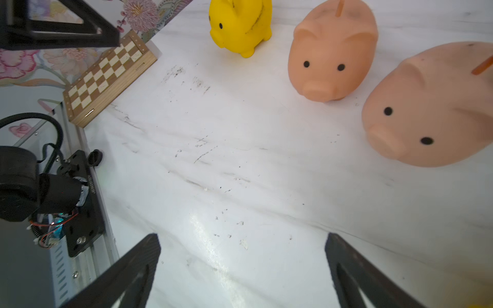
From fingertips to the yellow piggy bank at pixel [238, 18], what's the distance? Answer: That's about 28.8cm.
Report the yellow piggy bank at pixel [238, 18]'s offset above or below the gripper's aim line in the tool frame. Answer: It's 13.5cm up.
